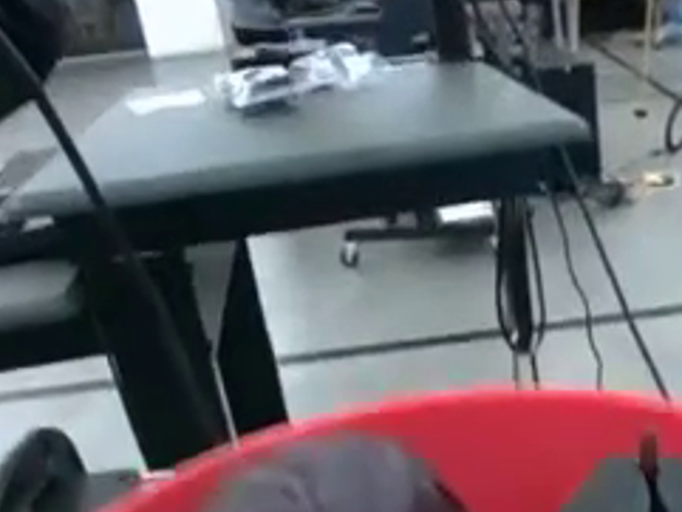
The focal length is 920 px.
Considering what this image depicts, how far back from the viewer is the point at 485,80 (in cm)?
97.0

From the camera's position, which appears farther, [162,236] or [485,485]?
[162,236]

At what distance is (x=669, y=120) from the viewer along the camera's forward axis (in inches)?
160.88

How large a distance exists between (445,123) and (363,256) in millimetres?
2416

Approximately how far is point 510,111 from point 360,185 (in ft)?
0.508

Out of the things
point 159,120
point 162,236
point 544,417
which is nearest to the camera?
point 544,417

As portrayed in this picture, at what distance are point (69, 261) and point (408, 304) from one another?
192.3 cm

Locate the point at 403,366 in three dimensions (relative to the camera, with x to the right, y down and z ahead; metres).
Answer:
(0.161, 0.278, 2.331)

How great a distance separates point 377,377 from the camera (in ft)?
7.566

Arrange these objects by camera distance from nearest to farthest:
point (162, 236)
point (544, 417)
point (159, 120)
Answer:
1. point (544, 417)
2. point (162, 236)
3. point (159, 120)

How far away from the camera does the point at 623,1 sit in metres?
4.679

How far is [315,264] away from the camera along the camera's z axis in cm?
319.5

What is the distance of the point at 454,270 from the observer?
2928 millimetres

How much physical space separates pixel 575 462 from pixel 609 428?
0.038 ft

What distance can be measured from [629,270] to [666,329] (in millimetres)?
427

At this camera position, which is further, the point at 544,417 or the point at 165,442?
the point at 165,442

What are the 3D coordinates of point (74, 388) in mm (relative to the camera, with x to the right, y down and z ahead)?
(-669, 355, 2602)

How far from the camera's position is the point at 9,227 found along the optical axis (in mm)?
871

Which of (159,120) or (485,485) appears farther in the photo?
(159,120)

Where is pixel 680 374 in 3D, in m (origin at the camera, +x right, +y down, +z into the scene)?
(0.815, 0.284, 2.103)

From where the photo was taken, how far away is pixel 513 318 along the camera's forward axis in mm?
1219

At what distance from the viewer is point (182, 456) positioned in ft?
2.699

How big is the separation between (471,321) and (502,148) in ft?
5.954
